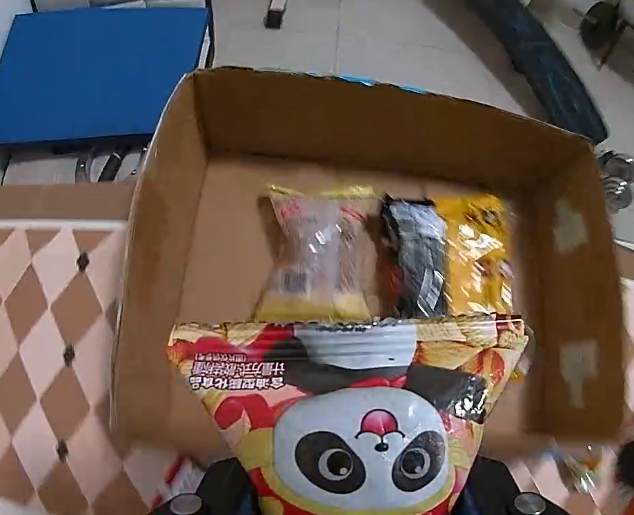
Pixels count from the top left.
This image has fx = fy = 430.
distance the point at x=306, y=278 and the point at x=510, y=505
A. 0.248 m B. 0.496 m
A
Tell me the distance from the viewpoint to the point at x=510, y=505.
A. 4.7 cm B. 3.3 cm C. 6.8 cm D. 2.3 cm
C
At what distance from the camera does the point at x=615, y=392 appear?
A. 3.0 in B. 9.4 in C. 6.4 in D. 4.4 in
B
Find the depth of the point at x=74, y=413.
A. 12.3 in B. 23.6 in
A
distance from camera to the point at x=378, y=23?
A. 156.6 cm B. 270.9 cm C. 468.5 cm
A
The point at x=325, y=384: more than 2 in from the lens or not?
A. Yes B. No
A
